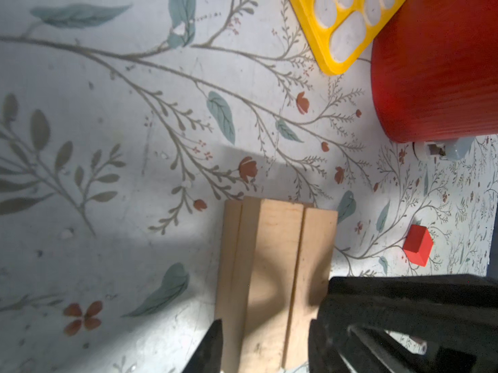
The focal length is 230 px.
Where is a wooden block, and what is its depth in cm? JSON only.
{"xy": [319, 220], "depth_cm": 11.4}
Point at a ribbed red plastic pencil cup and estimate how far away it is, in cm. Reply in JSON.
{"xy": [475, 66], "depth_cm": 13.2}
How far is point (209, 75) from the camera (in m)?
0.103
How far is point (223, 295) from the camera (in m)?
0.110
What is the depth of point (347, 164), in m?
0.170
